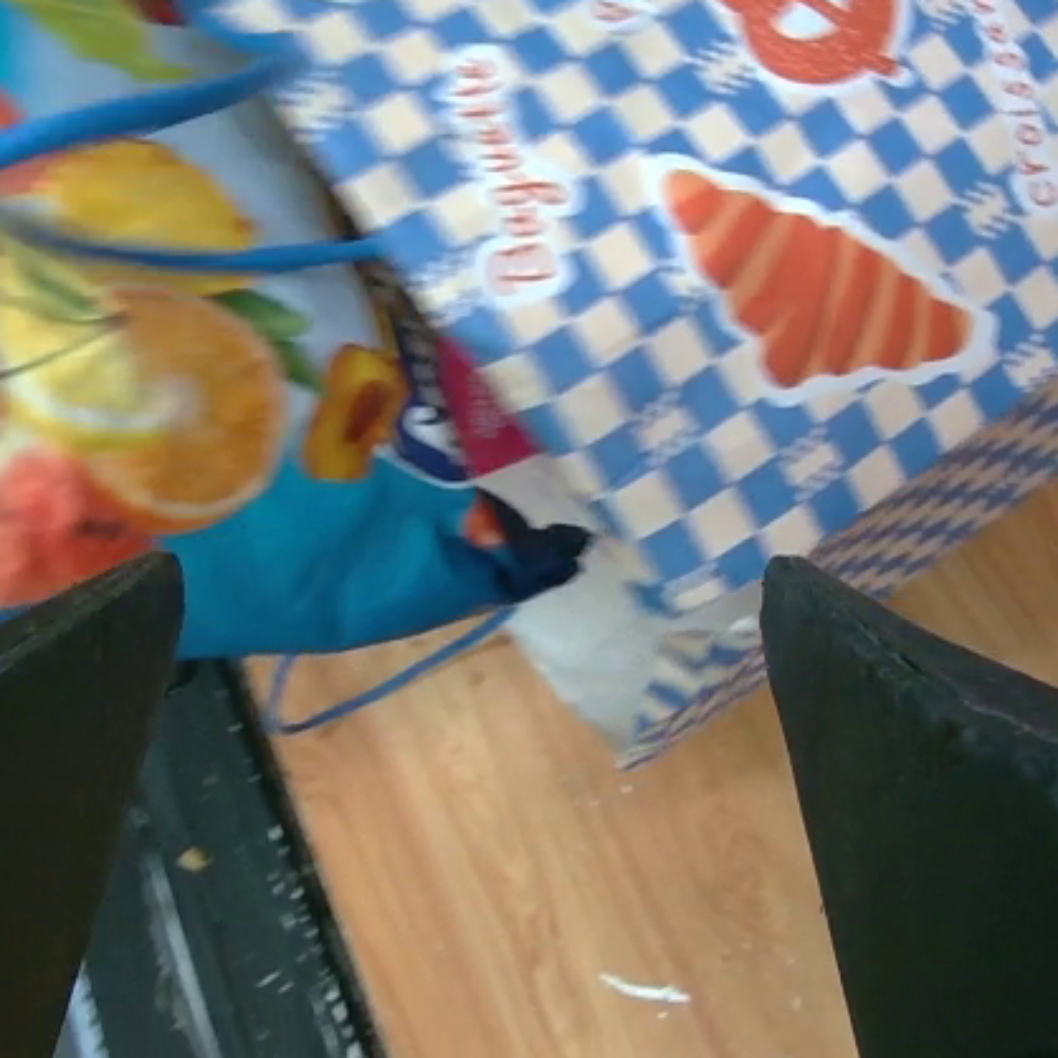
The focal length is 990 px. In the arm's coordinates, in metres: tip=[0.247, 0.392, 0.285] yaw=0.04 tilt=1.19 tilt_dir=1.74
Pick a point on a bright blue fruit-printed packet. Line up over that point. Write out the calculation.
Bright blue fruit-printed packet: at (87, 406)
Where the gripper would land: (705, 689)
Gap right in the picture: about -0.064 m
Gap up in the picture: about 0.031 m
Picture right, in the arm's axes = (cos(yaw), sin(yaw)) = (cos(0.04), sin(0.04)) = (0.999, 0.040)
Picture up, in the arm's axes = (-sin(yaw), cos(yaw)) = (-0.040, 0.999)
Move = gap right * picture right + gap up * picture up = -0.064 * (0.999, 0.040) + 0.031 * (-0.040, 0.999) = (-0.065, 0.028) m
New position = tip + move = (0.247, 0.392) + (-0.065, 0.028) = (0.182, 0.420) m
Distance to move = sqrt((-0.065)^2 + 0.028^2) = 0.071 m
Lined up already (within 0.02 m)? 0.071 >= 0.02, so no
